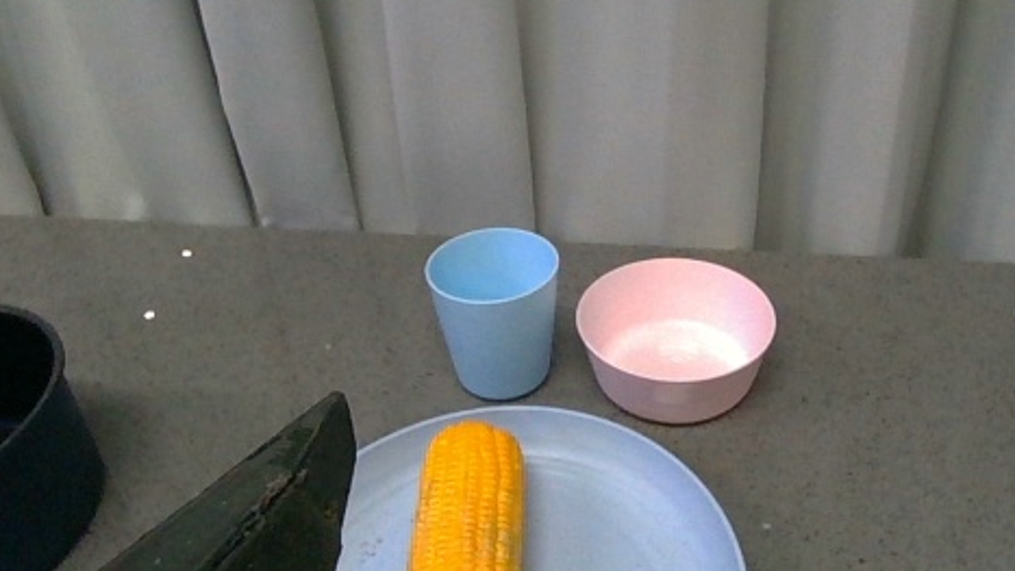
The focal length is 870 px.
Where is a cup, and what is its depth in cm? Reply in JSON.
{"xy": [492, 276], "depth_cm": 54.3}
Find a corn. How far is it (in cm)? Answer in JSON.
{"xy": [468, 537], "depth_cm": 37.7}
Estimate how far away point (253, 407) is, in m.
0.52
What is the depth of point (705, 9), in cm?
57.3
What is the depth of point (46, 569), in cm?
42.0
